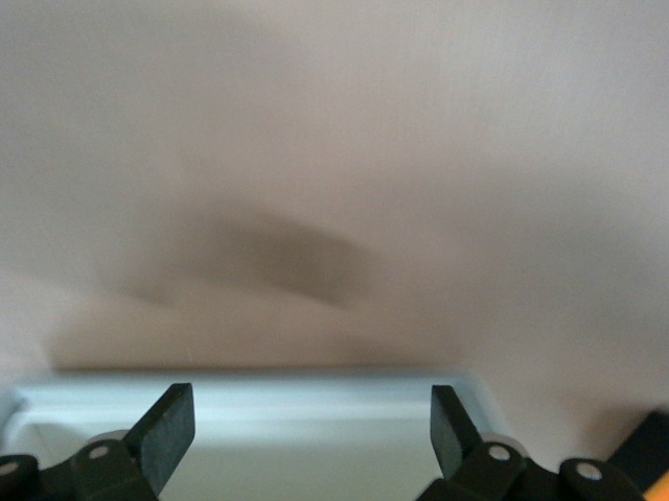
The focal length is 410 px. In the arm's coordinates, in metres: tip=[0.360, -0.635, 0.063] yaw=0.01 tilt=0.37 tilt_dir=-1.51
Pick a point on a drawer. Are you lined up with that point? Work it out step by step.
Drawer: at (314, 402)
Where the gripper would land: (316, 309)
Error right in the picture ≈ -0.003 m
Error up in the picture ≈ -0.052 m
Picture right, in the arm's axes = (cos(yaw), sin(yaw)) = (cos(0.01), sin(0.01)) = (1.000, 0.010)
Picture up, in the arm's axes = (-sin(yaw), cos(yaw)) = (-0.010, 1.000)
Move = error right * picture right + error up * picture up = -0.003 * (1.000, 0.010) + (-0.052) * (-0.010, 1.000) = (-0.002, -0.052) m
Goal = tip + move = (0.360, -0.635) + (-0.002, -0.052) = (0.358, -0.687) m
Distance to move = sqrt((-0.002)^2 + (-0.052)^2) = 0.052 m
Lined up (within 0.02 m)? 0.052 >= 0.02, so no
